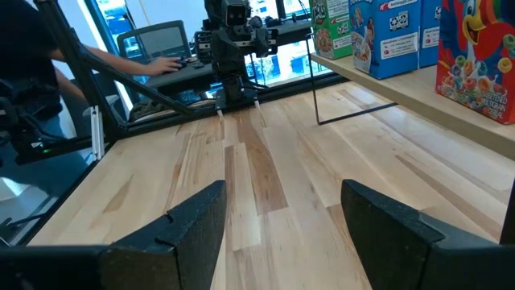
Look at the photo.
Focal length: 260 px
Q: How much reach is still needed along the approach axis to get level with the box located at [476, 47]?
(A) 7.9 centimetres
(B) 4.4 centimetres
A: (A) 7.9 centimetres
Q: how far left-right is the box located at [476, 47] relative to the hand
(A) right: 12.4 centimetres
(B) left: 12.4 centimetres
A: (A) right: 12.4 centimetres
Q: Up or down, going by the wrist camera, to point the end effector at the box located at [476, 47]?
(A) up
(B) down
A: (A) up
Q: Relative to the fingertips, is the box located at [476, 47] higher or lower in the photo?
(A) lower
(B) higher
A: (B) higher
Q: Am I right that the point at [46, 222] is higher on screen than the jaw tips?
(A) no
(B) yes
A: (A) no
